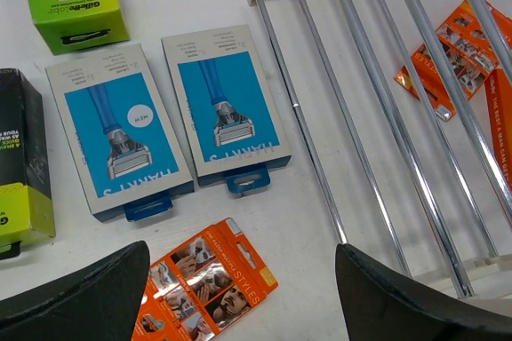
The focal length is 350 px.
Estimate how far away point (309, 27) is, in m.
0.49
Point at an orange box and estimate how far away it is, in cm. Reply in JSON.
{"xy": [473, 59], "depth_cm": 48.1}
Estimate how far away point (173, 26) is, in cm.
46.9
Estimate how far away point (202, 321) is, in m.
0.35
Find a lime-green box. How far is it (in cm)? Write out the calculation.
Pixel: (74, 20)
Endpoints: (34, 24), (119, 7)
Size in pixels = sqrt((119 - 34)**2 + (24 - 7)**2) = 87 px
Actual size ~ 9.6 cm
Depth = focal length * actual size / size in pixels = 350 * 9.6 / 87 = 38.6 cm
